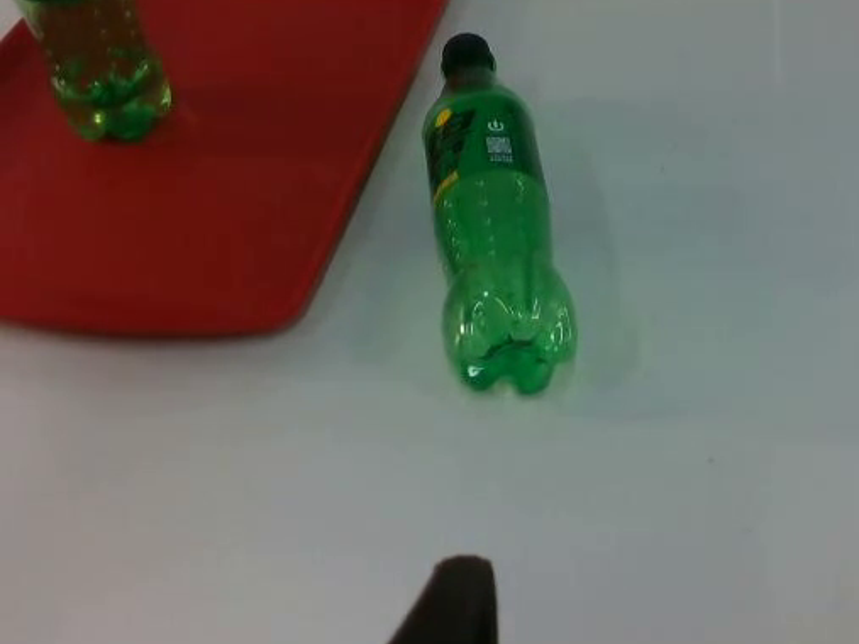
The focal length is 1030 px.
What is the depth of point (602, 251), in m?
0.548
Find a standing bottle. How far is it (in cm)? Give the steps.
Pixel: (85, 27)
Edge pixels: (34, 37), (135, 2)
Apparent size = √((135 - 34)² + (37 - 2)²) = 107 px
Actual size ≈ 5.5 cm
Distance from the camera = focal length × actual size / apparent size = 1030 × 5.5 / 107 = 52.9 cm
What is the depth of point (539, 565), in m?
0.430
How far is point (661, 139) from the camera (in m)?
0.607
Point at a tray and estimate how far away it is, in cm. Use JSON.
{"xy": [256, 163], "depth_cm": 59.2}
